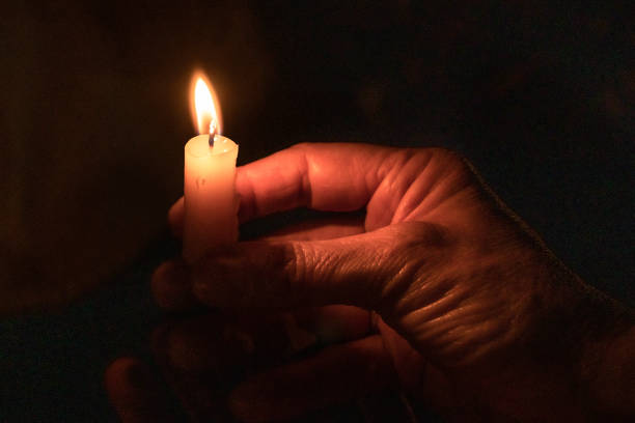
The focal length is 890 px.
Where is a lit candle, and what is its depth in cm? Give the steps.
Location: (208, 180)
Edge pixels: (197, 259), (203, 79)
Span in pixels = √((203 - 197)² + (259 - 79)²) = 180 px
Physical span ≈ 6.6 cm
Depth = focal length · physical span / span in pixels = 890 · 6.6 / 180 = 32.6 cm
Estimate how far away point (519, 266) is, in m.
0.353
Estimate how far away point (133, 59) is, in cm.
44.3
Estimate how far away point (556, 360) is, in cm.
34.7
